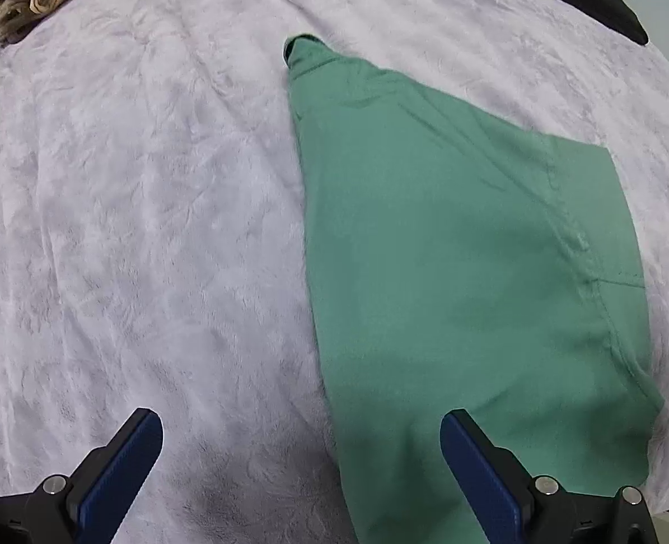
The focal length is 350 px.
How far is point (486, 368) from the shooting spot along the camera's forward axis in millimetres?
161

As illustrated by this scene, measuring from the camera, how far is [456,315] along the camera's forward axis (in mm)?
168

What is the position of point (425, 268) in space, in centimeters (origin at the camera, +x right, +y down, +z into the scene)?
(4.6, -0.3, 17.4)

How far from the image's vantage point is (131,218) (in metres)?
0.223

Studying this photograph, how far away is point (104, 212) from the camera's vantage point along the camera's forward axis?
0.738ft

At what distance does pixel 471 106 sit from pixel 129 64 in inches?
12.91

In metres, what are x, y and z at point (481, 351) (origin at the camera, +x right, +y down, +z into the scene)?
(0.077, 0.039, 0.164)

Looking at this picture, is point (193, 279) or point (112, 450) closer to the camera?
point (112, 450)

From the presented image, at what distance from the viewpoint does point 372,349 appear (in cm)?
17.1

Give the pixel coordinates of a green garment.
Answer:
(454, 278)

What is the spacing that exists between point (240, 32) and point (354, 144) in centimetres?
21.0

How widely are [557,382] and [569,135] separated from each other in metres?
0.251

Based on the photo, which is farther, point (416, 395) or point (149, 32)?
point (149, 32)

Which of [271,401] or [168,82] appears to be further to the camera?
[168,82]

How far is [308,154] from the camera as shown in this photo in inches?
7.86

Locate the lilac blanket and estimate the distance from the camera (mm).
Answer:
(101, 243), 218 mm

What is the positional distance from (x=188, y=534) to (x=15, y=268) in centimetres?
26.9

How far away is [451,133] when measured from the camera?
0.190 m

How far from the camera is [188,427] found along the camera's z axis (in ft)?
0.589
